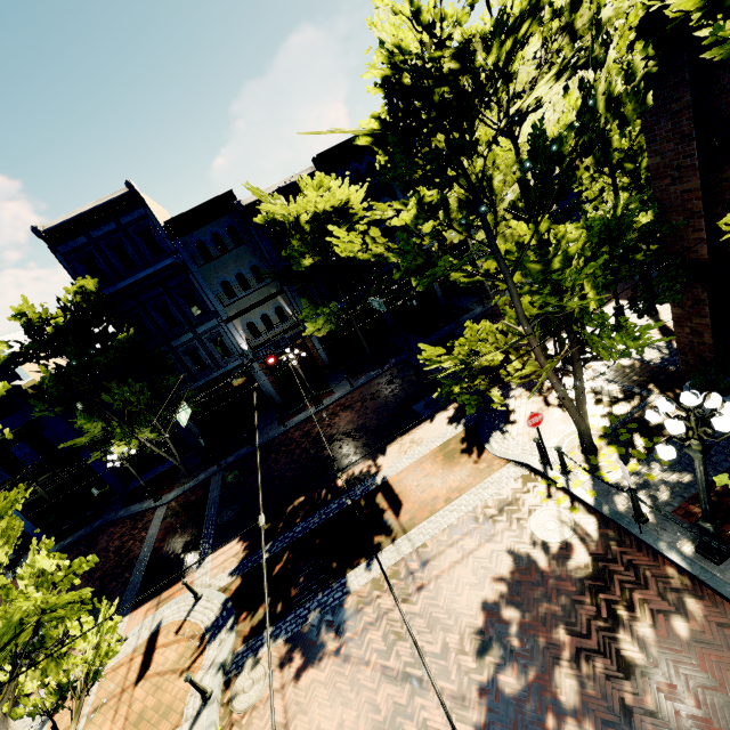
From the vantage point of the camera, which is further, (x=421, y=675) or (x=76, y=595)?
(x=421, y=675)

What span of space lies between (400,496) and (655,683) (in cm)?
697

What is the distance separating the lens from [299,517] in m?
13.2

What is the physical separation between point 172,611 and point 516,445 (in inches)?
485

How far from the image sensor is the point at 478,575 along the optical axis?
8.50 metres

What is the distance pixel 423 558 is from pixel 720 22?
1024cm

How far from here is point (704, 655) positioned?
229 inches

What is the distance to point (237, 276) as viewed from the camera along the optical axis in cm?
2197

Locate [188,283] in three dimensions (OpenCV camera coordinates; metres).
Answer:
(-10.31, -4.77, 21.36)

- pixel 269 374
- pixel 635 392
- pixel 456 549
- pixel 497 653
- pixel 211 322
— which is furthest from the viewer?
pixel 211 322

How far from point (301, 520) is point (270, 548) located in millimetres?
1306

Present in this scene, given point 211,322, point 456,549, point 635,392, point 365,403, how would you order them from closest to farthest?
point 456,549 → point 635,392 → point 365,403 → point 211,322

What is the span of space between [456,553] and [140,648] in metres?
10.1

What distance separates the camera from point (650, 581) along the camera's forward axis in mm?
6941

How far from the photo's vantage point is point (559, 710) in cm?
601

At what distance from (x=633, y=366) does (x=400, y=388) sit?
9.49 meters

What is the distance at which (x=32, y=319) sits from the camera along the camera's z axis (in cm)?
1579

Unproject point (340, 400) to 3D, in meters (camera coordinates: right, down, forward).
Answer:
(-1.36, 1.99, 20.20)

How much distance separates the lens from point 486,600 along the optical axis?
26.1 feet

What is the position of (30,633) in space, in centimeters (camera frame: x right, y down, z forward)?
(-512, 411, 558)

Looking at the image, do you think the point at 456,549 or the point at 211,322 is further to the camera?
the point at 211,322

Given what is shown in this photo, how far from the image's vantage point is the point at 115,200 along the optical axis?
1878 centimetres

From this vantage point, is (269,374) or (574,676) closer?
(574,676)
